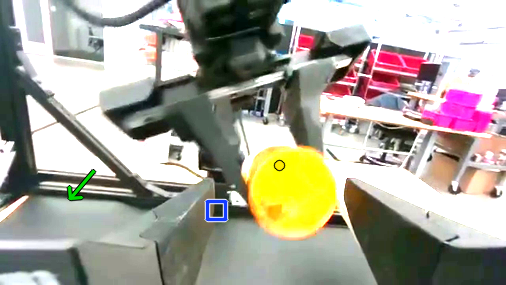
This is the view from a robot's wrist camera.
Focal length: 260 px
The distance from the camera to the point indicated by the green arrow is 479 mm.
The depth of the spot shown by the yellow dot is 116 mm.
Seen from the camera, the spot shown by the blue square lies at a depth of 512 mm.
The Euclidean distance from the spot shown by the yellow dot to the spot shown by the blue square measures 424 mm.
